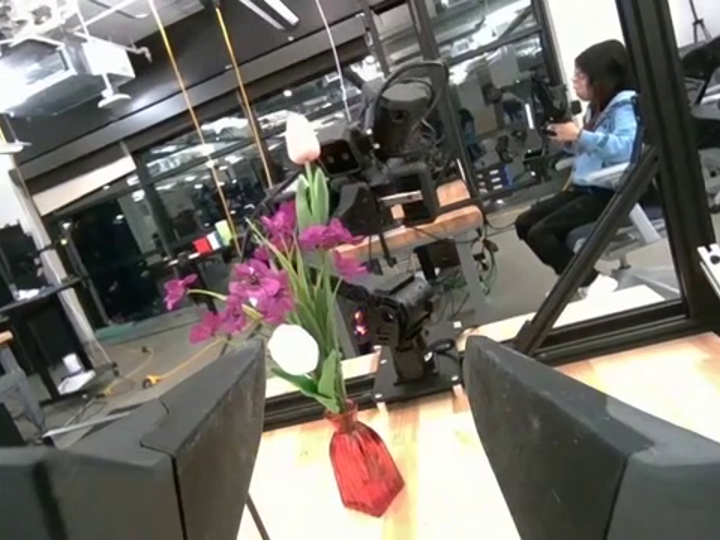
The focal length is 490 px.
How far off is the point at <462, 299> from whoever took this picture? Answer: 2.58 m
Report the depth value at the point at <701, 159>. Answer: 0.56 m
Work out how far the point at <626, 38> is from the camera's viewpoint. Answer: 0.55 m
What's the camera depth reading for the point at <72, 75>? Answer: 3.82 m
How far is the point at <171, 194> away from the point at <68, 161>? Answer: 1.10 m
